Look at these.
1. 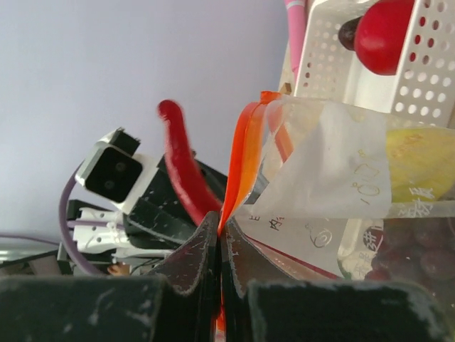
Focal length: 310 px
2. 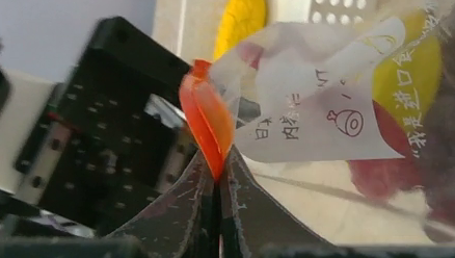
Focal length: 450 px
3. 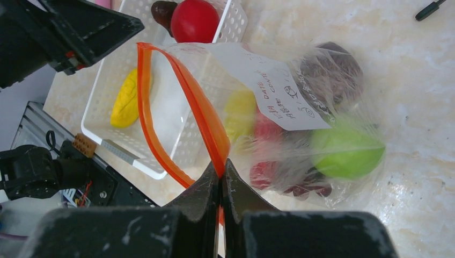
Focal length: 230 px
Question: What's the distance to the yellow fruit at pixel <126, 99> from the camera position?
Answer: about 41.9 cm

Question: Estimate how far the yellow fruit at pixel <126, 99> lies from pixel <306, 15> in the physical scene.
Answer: about 33.2 cm

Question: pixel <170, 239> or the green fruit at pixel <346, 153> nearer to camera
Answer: pixel <170, 239>

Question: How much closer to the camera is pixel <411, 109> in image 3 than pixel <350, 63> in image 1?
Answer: 18.3 cm

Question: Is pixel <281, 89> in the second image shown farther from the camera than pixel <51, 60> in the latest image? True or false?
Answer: false

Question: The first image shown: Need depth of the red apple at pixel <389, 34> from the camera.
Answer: about 31.2 cm

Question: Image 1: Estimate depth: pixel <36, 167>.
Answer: about 74.6 cm

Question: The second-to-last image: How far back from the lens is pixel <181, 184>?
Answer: about 10.6 cm

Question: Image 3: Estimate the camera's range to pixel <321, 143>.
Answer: about 26.8 cm

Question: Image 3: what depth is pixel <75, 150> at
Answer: about 52.5 cm

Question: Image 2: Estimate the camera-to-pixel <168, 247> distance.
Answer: about 7.2 cm

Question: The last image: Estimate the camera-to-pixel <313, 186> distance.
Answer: about 29.2 cm

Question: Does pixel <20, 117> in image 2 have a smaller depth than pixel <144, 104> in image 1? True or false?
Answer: true

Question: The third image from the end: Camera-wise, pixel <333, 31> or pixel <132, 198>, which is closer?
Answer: pixel <132, 198>

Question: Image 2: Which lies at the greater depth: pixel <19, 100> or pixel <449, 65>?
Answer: pixel <449, 65>

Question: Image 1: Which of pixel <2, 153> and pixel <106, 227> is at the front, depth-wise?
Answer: pixel <106, 227>

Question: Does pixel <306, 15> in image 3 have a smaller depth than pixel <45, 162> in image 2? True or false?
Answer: false

